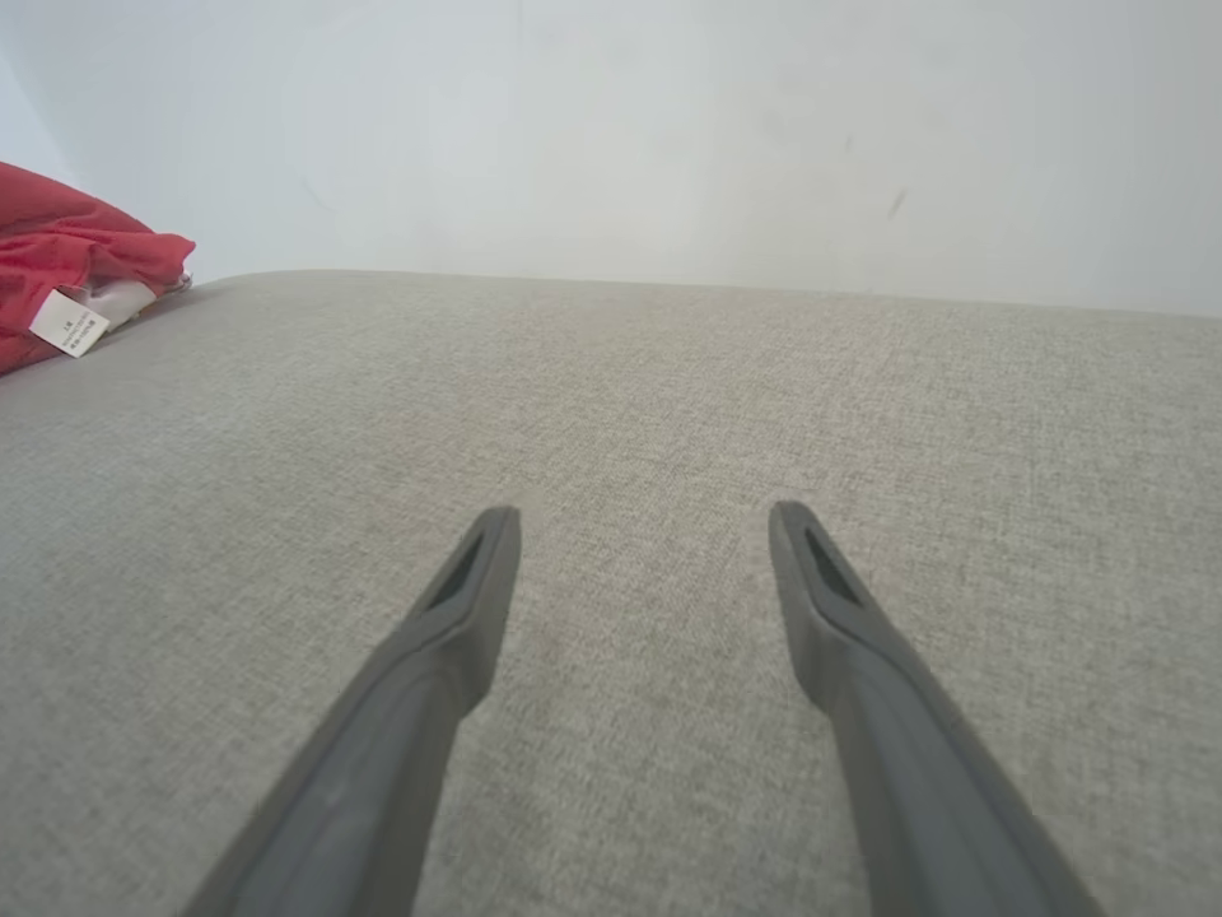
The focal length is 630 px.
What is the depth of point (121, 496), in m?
0.180
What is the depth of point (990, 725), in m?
0.095
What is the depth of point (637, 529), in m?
0.140
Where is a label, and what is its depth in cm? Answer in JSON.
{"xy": [69, 322], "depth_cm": 31.9}
